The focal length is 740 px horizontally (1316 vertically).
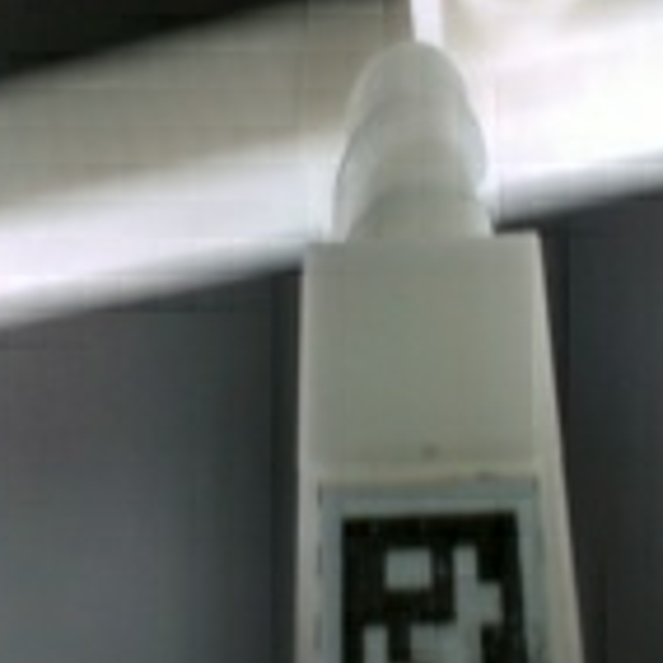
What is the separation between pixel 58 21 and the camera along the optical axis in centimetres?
21.2

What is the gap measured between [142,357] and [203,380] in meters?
0.023

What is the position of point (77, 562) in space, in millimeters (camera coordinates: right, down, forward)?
(-123, 63, 368)

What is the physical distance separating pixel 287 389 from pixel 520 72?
0.138 m

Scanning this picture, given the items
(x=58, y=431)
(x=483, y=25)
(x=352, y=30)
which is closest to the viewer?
(x=483, y=25)

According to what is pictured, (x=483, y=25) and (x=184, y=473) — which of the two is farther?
(x=184, y=473)

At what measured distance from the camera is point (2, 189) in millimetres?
223

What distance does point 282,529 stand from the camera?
13.40 inches

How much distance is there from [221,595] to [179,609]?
0.085 feet

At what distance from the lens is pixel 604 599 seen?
348mm

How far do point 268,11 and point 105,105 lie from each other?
0.173 ft

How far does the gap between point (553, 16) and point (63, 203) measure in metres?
0.136

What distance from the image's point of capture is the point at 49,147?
0.733 feet

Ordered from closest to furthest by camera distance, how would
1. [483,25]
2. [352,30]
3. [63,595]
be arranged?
[483,25], [352,30], [63,595]

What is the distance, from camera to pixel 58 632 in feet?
1.341

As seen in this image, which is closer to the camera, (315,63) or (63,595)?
(315,63)

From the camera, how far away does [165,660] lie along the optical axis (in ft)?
1.369

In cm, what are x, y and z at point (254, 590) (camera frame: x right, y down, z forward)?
(-3.8, 7.3, 37.1)

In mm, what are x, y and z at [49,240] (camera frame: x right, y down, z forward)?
(-79, -14, 217)

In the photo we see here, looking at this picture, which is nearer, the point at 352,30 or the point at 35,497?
the point at 352,30

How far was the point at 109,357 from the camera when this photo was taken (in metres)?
0.287

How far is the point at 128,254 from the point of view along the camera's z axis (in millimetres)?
216

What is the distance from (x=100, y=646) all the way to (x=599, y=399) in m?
0.281
